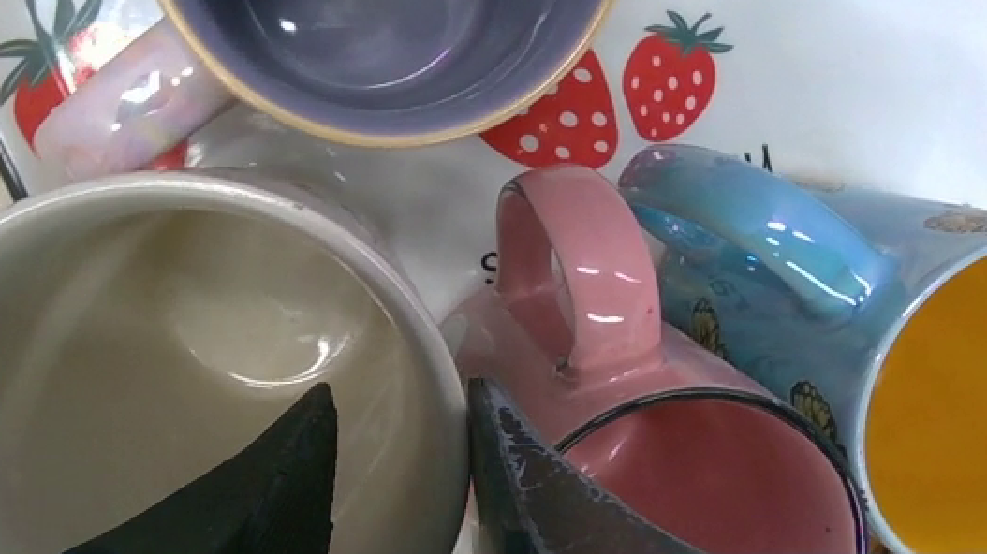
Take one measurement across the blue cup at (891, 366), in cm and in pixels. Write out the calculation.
Physical size ≈ 7.3 cm
Edge pixels: (862, 503), (927, 201)
Size in the image = √((927 − 862)² + (503 − 201)²) = 309 px
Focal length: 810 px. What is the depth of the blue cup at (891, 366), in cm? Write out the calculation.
Distance = focal length × physical size ÷ size in the image = 810 × 7.3 ÷ 309 = 19.1 cm
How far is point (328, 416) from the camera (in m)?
0.122
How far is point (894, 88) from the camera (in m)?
0.278
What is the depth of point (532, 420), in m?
0.163
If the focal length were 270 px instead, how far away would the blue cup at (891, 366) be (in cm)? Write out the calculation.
Distance = focal length × physical size ÷ size in the image = 270 × 7.3 ÷ 309 = 6.4 cm
